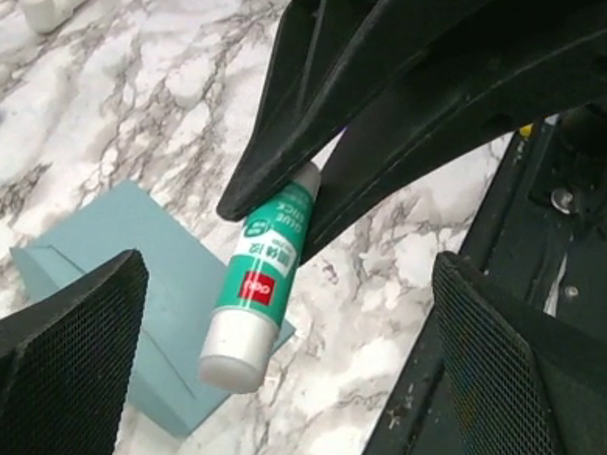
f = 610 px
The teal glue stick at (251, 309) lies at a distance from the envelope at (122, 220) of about 421 millimetres.
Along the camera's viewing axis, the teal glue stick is 157 millimetres out.
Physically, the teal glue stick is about 63 millimetres in length.
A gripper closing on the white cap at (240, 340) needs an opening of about 17 millimetres.
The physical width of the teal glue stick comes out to 18 millimetres.
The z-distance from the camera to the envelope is 548 millimetres.
